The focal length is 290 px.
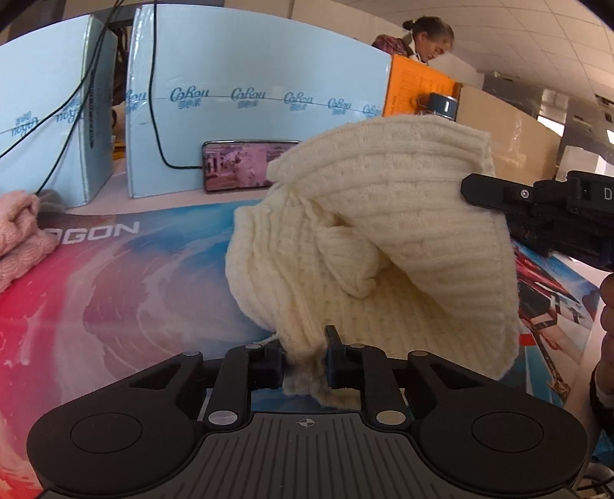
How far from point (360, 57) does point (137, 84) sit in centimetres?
38.5

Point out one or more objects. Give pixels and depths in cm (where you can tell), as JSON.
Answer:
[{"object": "printed desk mat", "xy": [114, 291], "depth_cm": 18.8}, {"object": "person", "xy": [422, 38]}, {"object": "folded pink knit sweater", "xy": [19, 238]}, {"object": "phone", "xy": [238, 164], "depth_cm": 39.5}, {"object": "cream knit sweater", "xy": [383, 238]}]

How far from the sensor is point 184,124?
333 mm

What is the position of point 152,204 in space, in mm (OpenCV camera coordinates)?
(-210, -81, 340)

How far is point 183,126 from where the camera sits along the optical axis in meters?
0.334

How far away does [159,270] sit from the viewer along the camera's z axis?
0.721 ft

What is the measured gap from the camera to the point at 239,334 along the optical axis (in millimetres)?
177

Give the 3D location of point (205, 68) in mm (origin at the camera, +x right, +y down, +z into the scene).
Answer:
(-140, -265, 303)

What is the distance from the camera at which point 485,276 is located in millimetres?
135

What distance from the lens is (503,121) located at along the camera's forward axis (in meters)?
0.551

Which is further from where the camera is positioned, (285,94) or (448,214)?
(285,94)

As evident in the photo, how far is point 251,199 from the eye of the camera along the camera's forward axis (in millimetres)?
379

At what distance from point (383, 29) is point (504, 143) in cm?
452.3

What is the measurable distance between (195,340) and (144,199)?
0.924 ft

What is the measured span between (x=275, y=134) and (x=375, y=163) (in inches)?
12.64

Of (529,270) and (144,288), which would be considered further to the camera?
(529,270)

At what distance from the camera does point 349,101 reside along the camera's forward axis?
46.4cm
